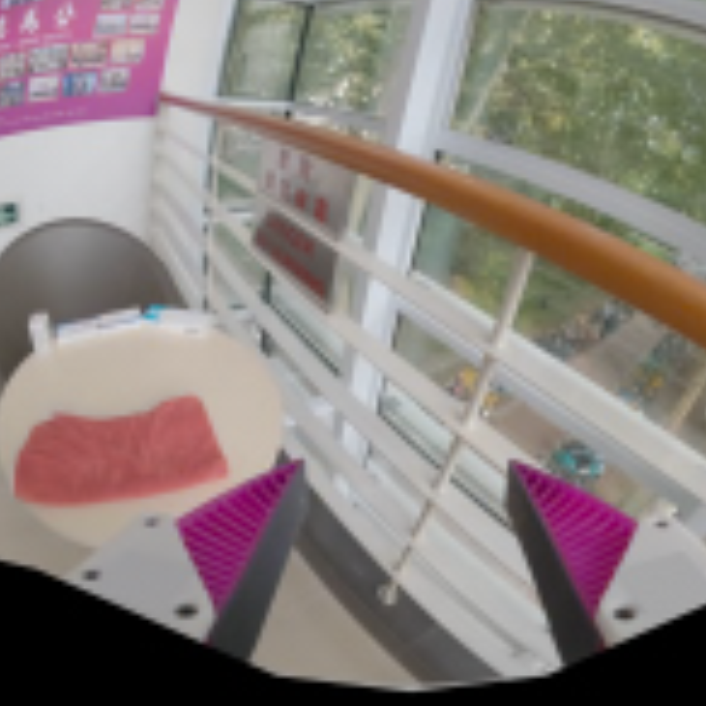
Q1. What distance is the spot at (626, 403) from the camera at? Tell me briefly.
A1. Roughly 1.4 meters.

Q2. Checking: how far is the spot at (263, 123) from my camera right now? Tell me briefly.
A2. Maybe 0.9 meters.

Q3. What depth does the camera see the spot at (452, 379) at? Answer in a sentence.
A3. The depth is 2.1 meters.

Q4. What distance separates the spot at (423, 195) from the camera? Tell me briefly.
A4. Estimated at 0.6 meters.

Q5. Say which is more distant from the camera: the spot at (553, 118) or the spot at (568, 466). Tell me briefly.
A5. Farther: the spot at (568, 466)

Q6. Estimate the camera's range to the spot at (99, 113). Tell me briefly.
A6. 1.8 meters.

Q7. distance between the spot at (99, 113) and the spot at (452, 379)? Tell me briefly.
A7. Looks like 2.5 meters.

